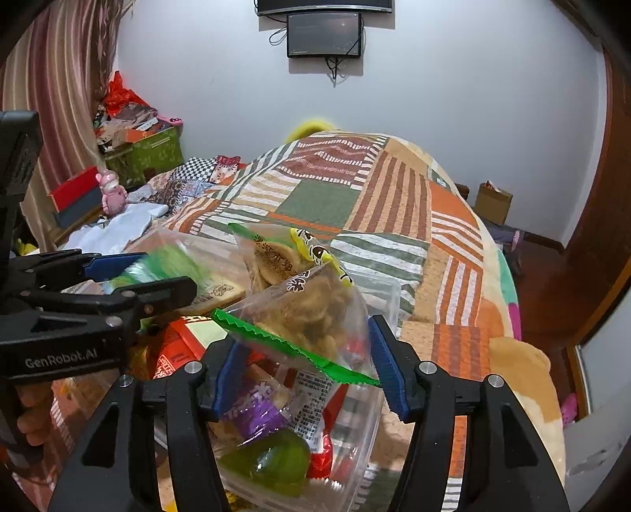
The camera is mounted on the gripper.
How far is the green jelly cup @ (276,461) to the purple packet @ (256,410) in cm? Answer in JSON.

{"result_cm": 3.3}

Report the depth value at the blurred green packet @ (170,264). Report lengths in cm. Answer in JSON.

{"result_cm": 14.9}

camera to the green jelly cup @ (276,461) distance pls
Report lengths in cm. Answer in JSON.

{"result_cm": 9.0}

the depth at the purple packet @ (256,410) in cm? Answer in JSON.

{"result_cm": 9.4}

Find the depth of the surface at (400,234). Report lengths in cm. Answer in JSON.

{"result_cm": 31.6}

